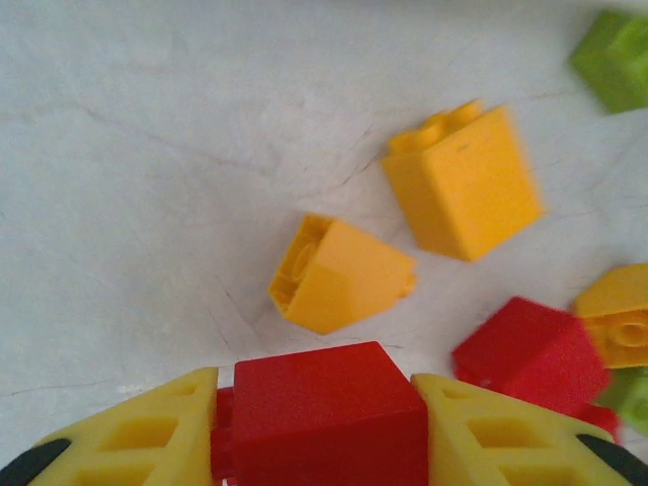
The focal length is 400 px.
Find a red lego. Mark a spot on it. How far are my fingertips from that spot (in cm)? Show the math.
Where the fingertips would meet: at (321, 394), depth ≈ 9.3 cm
Red lego: at (329, 430), depth ≈ 6.8 cm
Forward = object depth − fingertip depth = 6.8 − 9.3 = -2.5 cm
Right of the fingertips ≈ 0.1 cm
Down from the fingertips ≈ -0.3 cm
Total distance = √(forward² + right² + down²) = √((-2.5)² + 0.1² + (-0.3)²) = 2.5 cm
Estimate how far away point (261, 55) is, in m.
0.127
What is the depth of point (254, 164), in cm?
13.1
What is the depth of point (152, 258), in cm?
12.6
